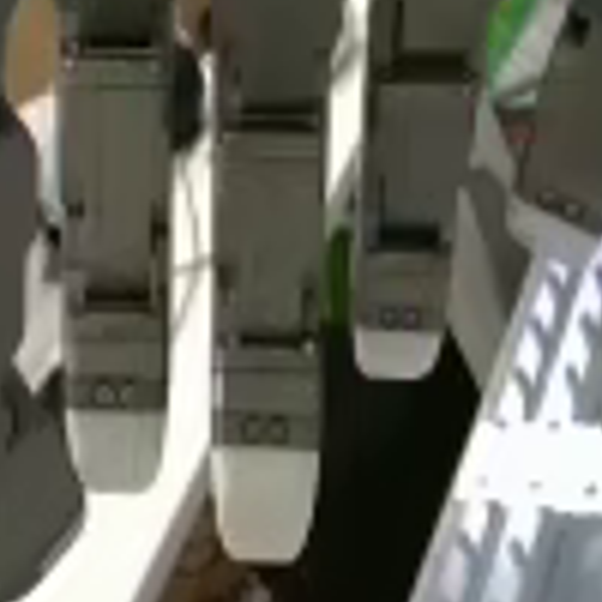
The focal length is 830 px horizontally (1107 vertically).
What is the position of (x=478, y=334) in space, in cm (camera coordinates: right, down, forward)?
(26.8, 4.0, 128.5)

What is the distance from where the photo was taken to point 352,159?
80.6 centimetres

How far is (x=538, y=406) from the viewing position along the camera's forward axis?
15.61 inches

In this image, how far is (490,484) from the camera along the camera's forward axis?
15.13 inches

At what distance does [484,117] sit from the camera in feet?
3.389

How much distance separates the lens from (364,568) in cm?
104.8

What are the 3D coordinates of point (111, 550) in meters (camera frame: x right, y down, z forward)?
(-0.150, 0.148, 0.633)

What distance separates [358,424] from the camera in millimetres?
985

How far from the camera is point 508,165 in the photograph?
1051 millimetres

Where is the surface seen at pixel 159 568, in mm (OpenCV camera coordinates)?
(-106, 152, 605)

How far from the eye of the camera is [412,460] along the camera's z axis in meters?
0.960

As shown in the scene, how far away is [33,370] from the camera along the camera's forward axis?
0.928 m
